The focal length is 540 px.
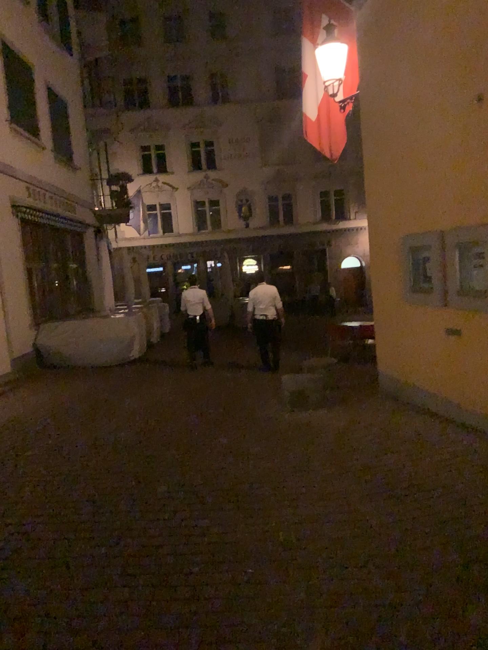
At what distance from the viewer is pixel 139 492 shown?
3807 mm

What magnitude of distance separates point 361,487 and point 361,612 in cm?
137

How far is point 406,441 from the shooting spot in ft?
14.8

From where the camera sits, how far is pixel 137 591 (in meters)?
2.61

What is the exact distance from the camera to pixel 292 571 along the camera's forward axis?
270cm

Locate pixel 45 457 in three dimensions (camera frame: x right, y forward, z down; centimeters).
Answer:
(-169, 464, 119)

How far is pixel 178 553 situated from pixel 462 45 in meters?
4.32

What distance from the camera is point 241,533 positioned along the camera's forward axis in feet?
10.3

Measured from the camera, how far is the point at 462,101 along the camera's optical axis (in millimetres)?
4461

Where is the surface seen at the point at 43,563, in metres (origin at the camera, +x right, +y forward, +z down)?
(-1.07, 2.91, 1.32)

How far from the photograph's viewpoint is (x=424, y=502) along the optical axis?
3.38m

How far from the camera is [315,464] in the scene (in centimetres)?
422

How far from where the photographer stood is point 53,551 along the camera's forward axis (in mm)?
3037

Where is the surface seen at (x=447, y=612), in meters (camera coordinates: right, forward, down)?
(0.88, 2.32, 1.26)
